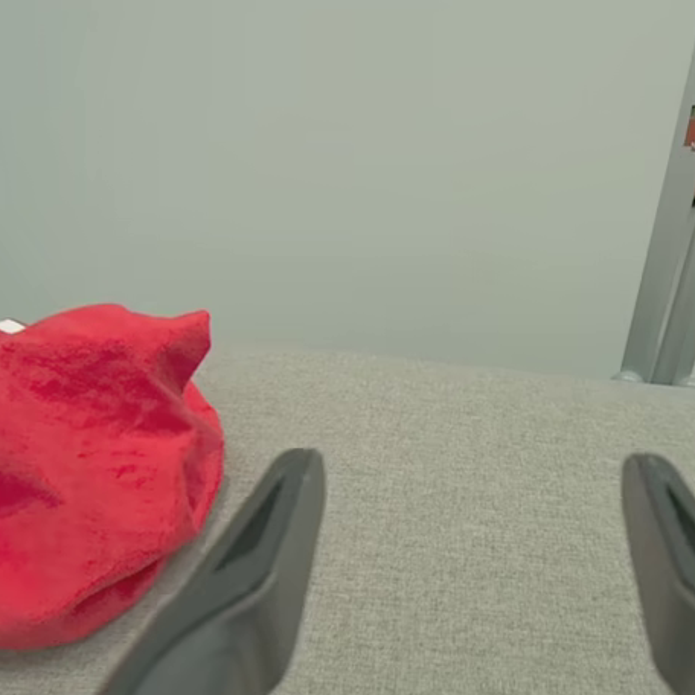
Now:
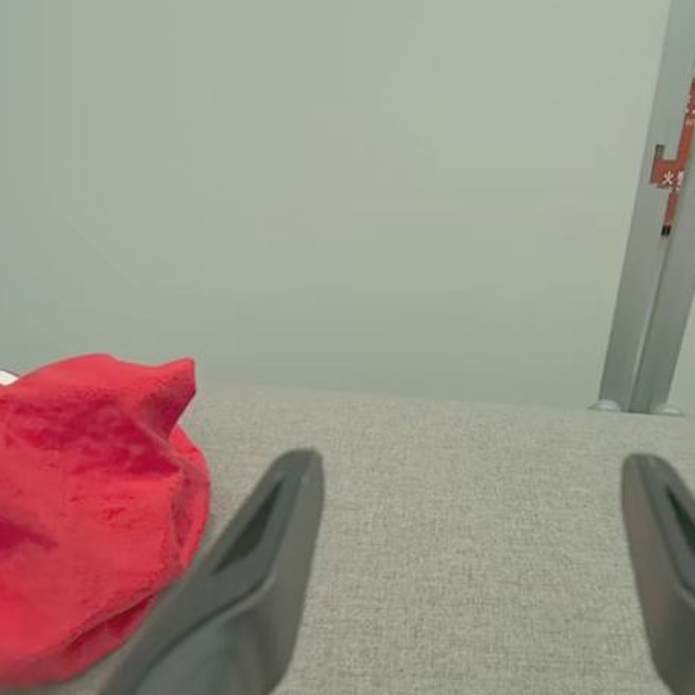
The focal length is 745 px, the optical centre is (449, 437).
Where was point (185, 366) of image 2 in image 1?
[199, 319]
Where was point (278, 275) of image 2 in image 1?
[296, 233]
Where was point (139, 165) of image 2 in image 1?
[156, 115]
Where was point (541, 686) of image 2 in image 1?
[568, 666]
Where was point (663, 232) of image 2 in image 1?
[694, 203]
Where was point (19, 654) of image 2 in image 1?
[21, 616]
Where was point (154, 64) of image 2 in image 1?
[173, 9]
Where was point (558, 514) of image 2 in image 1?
[585, 486]
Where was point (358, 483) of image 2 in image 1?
[378, 448]
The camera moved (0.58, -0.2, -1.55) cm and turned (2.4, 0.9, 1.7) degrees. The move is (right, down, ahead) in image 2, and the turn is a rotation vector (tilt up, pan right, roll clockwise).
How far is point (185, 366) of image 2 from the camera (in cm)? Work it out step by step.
Match in image 1: (199, 319)
Lens distortion: small
With the camera's turn undone = (199, 319) rotated by (-2.4, -0.9, -1.7) degrees = (184, 358)
Parallax in y = 358 - 366 = -8 px, too small to triangulate
Depth: about 29.2 cm
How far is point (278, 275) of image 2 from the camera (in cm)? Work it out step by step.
Match in image 1: (296, 233)
Lens distortion: small
With the camera's turn undone = (296, 233) rotated by (-2.4, -0.9, -1.7) degrees = (280, 270)
Parallax in y = 270 - 275 = -5 px, too small to triangulate
Depth: about 73.2 cm
